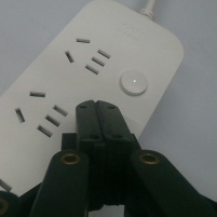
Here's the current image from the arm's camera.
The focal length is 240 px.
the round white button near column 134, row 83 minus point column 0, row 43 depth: -2.8 cm
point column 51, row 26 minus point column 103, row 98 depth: 4.9 cm
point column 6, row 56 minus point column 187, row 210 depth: 9.5 cm
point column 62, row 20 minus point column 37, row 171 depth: 7.5 cm
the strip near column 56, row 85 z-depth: 11.6 cm
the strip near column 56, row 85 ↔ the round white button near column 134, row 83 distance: 4.0 cm
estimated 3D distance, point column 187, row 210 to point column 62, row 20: 15.6 cm
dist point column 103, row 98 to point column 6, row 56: 7.9 cm
